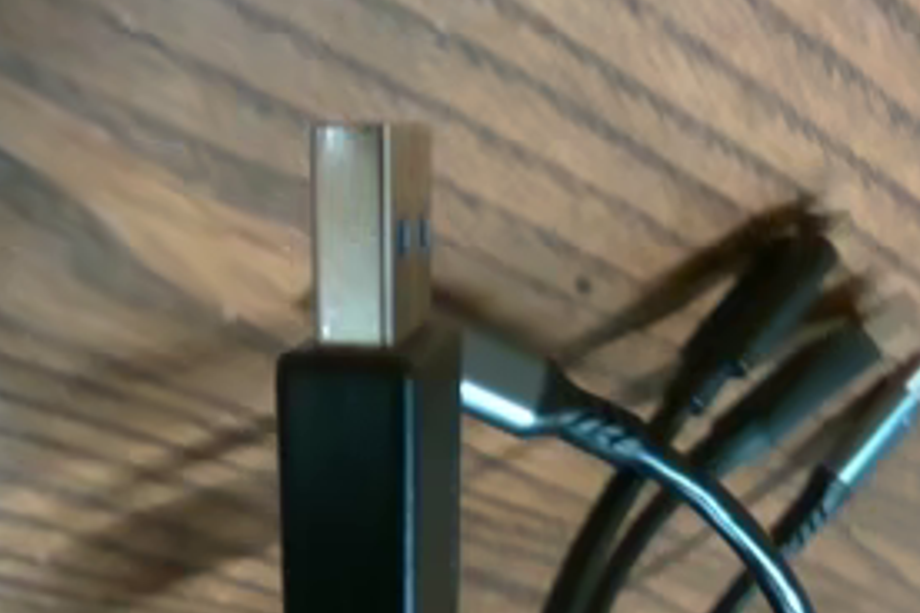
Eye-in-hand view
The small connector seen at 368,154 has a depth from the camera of 8 centimeters.
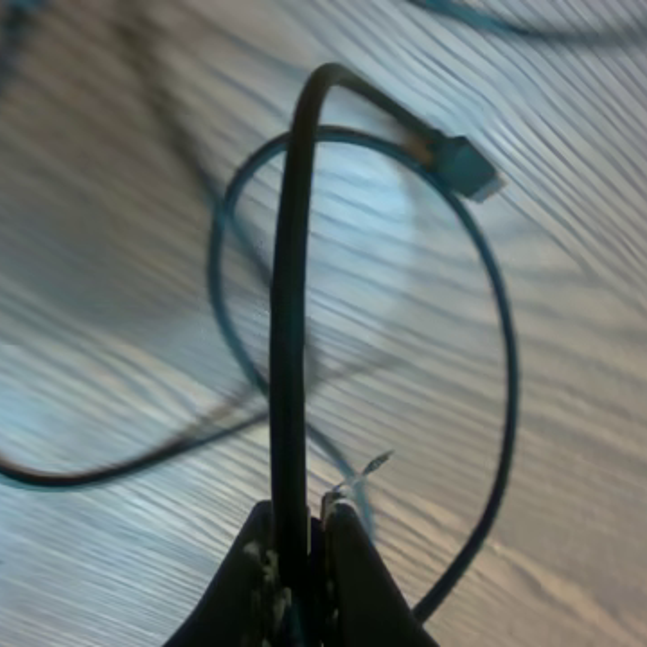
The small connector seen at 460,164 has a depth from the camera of 21 centimeters.
